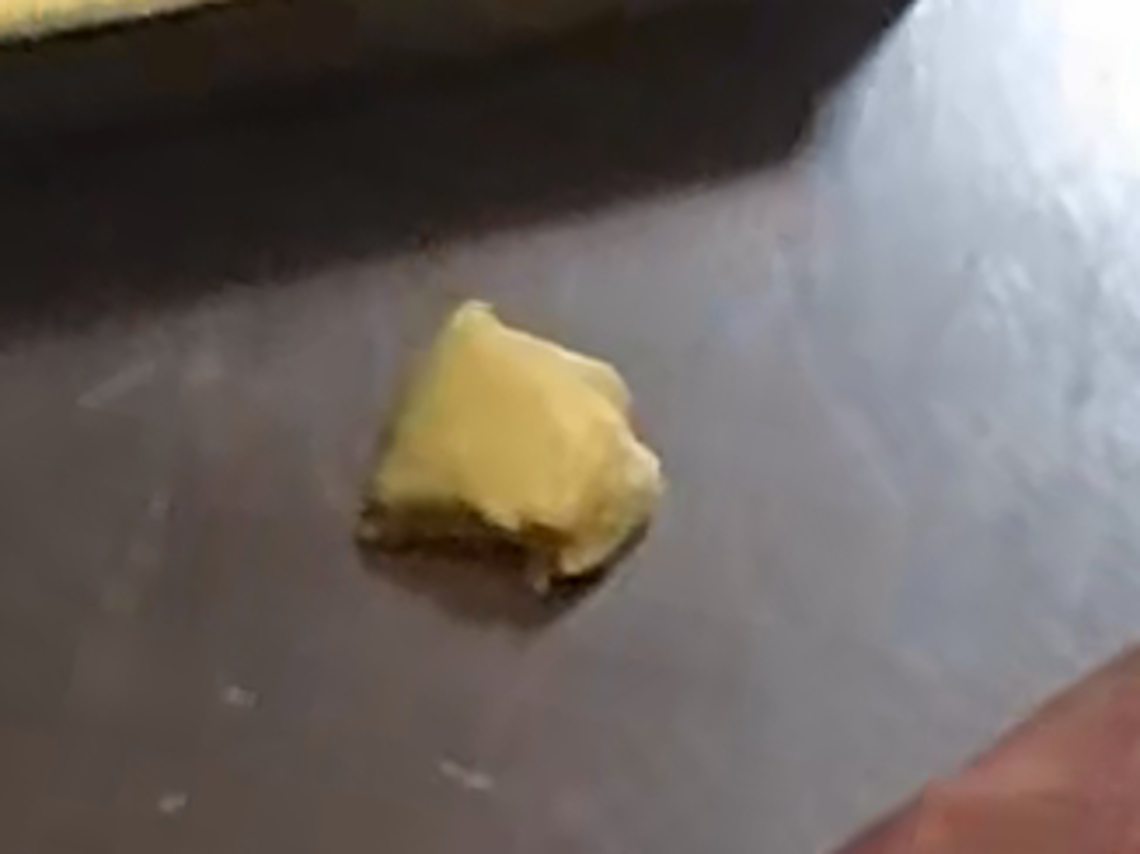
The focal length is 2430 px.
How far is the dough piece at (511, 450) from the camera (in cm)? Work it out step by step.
Edge pixels: (392, 412), (652, 525)
Real size ≈ 5.5 cm
Size in the image = √((652 - 392)² + (525 - 412)²) = 283 px
Depth = focal length × real size / size in the image = 2430 × 5.5 / 283 = 47.2 cm
